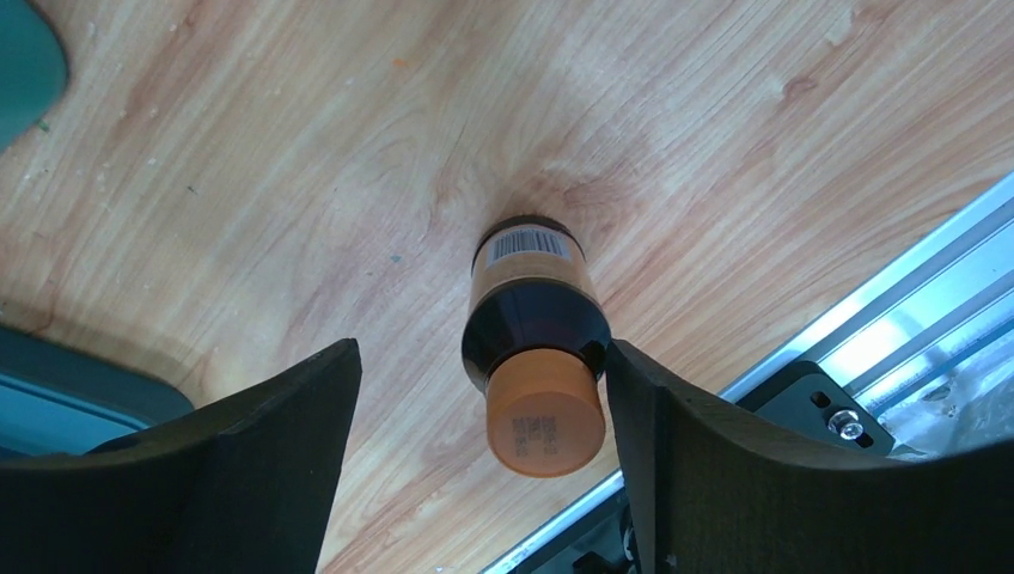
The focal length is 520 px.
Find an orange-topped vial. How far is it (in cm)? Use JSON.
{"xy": [537, 337], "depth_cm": 13.1}
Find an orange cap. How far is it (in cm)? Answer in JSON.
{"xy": [543, 407], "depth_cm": 11.5}
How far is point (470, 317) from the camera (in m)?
0.146
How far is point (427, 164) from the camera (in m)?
0.192
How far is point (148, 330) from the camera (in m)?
0.224
